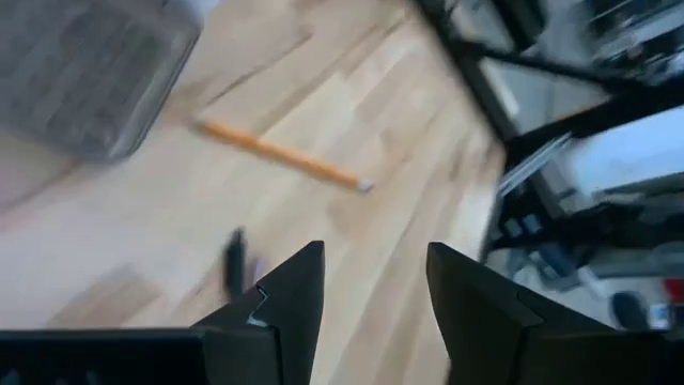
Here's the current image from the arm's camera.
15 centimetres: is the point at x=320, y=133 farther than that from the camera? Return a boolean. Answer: True
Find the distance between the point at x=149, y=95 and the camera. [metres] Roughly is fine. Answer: Approx. 0.24 metres.
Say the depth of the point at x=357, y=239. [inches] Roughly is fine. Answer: Approx. 13 inches.
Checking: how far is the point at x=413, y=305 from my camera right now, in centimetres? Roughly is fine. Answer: Approx. 37 centimetres.
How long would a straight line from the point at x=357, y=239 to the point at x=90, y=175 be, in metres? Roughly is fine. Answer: Approx. 0.22 metres.
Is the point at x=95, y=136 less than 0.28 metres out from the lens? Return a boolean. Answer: True
